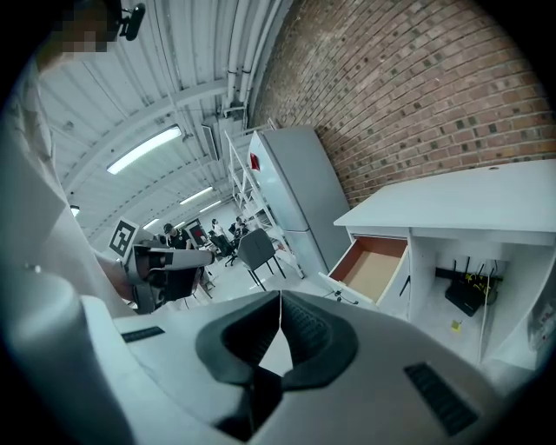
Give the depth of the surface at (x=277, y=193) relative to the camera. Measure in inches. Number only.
42
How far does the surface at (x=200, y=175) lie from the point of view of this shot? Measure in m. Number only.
3.46
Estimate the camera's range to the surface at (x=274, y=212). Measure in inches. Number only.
53
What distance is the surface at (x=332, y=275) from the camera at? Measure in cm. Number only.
61
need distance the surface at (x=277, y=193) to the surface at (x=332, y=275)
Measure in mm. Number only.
738
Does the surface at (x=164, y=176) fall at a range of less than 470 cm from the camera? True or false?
true
